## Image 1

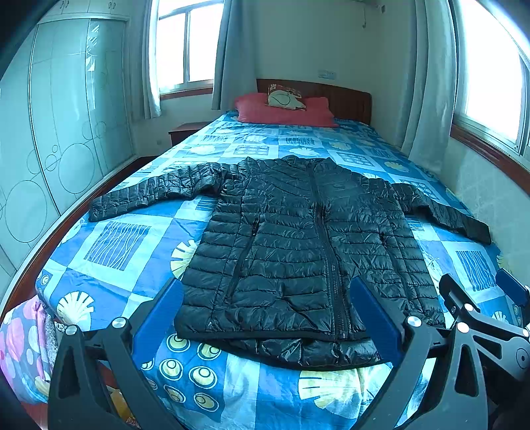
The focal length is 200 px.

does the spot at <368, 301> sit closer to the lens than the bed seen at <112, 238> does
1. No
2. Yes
2.
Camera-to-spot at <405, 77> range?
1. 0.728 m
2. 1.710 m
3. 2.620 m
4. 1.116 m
1.
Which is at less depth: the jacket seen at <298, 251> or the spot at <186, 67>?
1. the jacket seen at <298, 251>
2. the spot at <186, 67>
1.
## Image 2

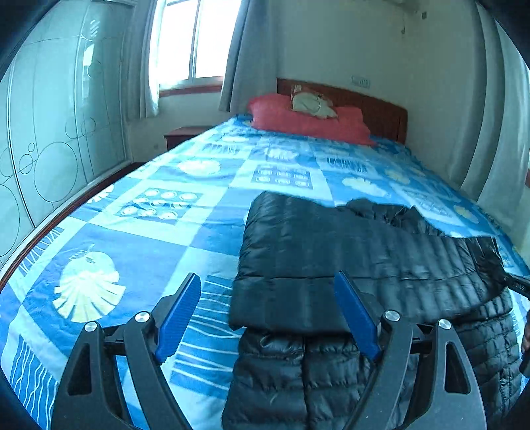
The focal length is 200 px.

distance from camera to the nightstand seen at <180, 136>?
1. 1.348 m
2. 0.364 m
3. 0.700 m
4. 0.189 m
1.
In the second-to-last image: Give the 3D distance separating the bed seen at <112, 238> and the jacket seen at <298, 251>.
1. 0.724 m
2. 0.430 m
2.
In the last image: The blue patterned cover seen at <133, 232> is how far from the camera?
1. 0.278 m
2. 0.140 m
1.
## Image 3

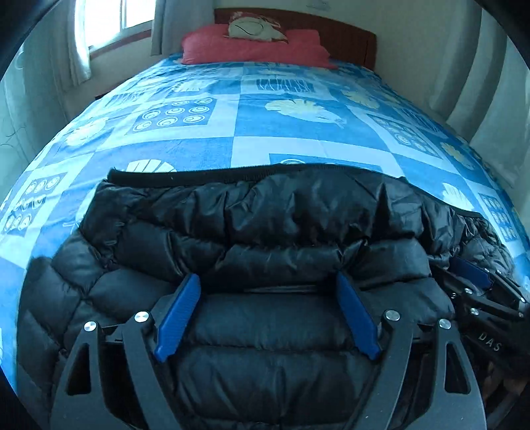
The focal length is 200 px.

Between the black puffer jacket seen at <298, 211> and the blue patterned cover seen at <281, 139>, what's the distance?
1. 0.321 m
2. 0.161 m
2.
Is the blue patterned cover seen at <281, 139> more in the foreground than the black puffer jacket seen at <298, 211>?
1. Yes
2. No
2.
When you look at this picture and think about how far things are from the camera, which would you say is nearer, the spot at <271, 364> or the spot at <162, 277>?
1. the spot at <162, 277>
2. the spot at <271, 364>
2.
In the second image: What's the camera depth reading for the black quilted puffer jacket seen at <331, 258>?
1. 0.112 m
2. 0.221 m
2.
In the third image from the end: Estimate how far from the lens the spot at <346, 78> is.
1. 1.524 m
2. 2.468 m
1.
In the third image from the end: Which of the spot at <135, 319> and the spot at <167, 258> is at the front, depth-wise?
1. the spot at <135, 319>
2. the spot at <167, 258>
1.
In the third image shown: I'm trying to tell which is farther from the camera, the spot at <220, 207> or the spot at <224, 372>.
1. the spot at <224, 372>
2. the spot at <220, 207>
2.
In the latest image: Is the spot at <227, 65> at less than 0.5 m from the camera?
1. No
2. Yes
1.
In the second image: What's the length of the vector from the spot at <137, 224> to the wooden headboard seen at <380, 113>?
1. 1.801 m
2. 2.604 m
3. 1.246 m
1.
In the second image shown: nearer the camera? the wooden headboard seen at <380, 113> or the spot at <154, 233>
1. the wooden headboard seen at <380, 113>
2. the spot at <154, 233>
2.
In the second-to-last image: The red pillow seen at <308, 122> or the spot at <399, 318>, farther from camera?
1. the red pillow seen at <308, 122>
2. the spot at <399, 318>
1.
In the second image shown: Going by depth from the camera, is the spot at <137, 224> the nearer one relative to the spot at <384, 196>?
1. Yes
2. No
1.
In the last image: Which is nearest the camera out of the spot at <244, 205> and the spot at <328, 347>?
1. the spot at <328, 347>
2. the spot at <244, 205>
1.
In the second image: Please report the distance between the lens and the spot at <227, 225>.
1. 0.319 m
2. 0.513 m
1.
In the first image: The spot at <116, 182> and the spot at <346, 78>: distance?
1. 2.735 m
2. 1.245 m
1.
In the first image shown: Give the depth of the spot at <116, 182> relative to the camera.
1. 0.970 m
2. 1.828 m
2.
